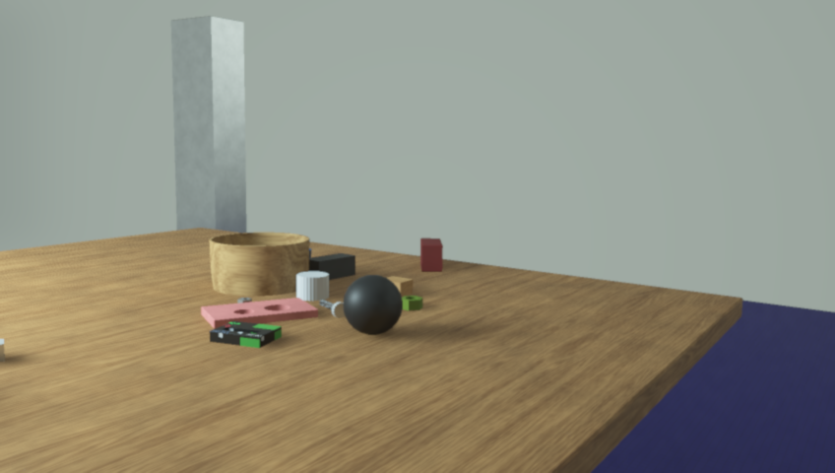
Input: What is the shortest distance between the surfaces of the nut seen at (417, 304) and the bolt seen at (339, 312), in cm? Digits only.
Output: 7.9
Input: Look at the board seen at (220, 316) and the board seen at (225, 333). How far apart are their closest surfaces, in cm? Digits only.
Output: 1.9
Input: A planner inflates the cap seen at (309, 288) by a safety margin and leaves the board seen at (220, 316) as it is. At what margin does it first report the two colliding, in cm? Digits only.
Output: 2.5
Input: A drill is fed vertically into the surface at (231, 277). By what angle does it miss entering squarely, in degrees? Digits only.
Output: 86
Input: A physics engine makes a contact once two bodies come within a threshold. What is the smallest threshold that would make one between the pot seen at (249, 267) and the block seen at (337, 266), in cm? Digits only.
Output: 1.0
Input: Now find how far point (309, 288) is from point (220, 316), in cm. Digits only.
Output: 15.5
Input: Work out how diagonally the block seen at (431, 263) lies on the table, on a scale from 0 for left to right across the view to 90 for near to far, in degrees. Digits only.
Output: 89
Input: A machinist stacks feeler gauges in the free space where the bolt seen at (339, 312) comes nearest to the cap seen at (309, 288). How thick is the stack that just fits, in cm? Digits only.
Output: 5.0
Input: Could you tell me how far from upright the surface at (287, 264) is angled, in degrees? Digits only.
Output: 2
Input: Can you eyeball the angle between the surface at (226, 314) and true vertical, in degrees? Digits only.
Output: 88
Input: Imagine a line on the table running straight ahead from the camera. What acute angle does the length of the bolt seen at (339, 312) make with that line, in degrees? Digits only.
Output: 35
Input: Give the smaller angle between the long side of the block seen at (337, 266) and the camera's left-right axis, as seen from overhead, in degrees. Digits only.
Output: 50
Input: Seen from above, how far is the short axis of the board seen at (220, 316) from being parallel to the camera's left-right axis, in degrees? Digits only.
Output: 62
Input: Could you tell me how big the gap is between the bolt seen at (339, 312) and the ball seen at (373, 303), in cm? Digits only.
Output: 4.8
